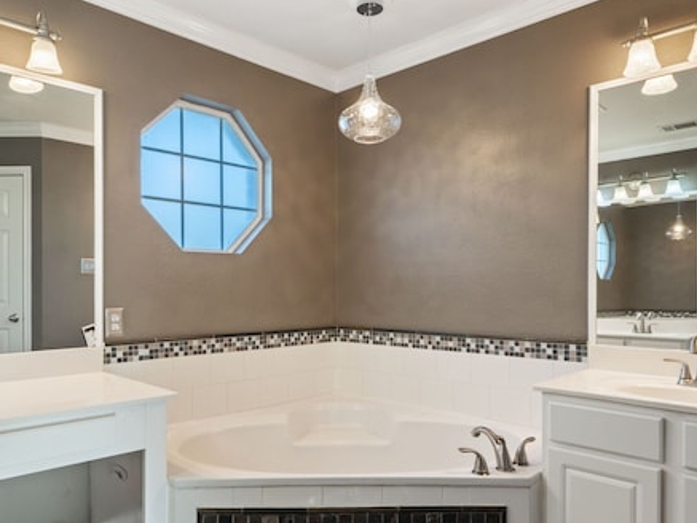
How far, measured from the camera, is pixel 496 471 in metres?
2.05

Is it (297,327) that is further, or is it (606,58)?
(297,327)

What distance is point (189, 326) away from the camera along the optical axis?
8.81 feet

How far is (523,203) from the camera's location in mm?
2692

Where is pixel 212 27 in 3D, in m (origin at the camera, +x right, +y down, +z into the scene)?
(-0.68, -1.17, 2.77)

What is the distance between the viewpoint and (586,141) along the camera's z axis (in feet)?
8.27

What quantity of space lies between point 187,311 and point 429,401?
136 centimetres

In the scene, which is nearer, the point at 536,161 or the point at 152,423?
the point at 152,423

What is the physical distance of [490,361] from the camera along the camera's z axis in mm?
2735

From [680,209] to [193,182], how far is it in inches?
88.6

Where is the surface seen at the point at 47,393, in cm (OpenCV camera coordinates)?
(-109, 48, 190)

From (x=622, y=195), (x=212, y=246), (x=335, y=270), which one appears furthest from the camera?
(x=335, y=270)

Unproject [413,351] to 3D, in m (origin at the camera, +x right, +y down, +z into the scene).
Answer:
(0.36, 0.50, 3.03)

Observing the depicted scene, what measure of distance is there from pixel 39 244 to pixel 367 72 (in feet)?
6.72

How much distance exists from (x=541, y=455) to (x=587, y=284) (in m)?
0.79

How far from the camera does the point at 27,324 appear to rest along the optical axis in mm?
2121

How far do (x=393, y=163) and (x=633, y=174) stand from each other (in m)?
1.25

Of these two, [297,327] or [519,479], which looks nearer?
[519,479]

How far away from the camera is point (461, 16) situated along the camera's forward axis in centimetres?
277

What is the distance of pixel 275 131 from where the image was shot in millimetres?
3137

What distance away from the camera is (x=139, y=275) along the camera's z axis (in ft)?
8.22

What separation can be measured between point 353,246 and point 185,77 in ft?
4.41

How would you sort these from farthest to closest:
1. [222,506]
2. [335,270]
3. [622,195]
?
[335,270], [622,195], [222,506]
